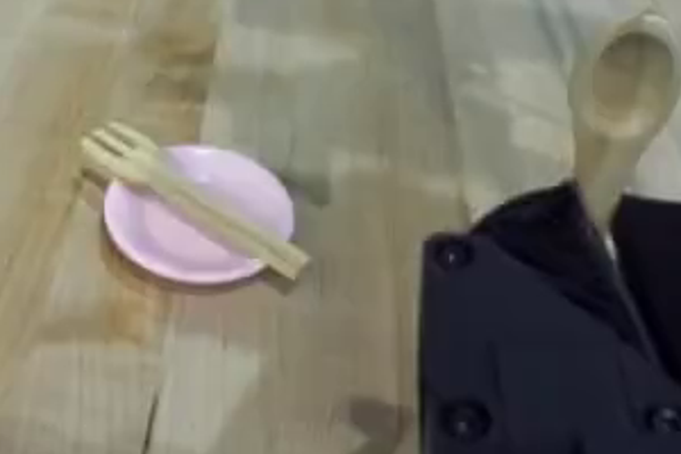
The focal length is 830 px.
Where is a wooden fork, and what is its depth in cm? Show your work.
Pixel: (123, 153)
Edge pixels: (89, 136), (308, 261)
Apparent size = sqrt((308 - 89)^2 + (261 - 136)^2) = 252 px
True size ≈ 11.1 cm
Distance from the camera = focal length * true size / apparent size = 830 * 11.1 / 252 = 36.6 cm
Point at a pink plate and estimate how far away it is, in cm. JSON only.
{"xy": [153, 234], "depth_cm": 34.5}
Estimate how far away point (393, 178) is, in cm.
41.9
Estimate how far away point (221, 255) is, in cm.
34.6
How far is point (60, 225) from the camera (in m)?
0.341
